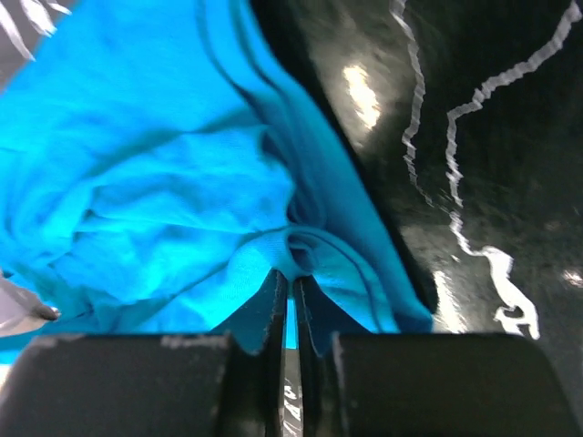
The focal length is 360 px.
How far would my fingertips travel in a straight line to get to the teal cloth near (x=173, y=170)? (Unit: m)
0.066 metres

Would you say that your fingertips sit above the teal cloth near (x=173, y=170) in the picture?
no

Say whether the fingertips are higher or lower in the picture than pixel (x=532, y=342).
higher

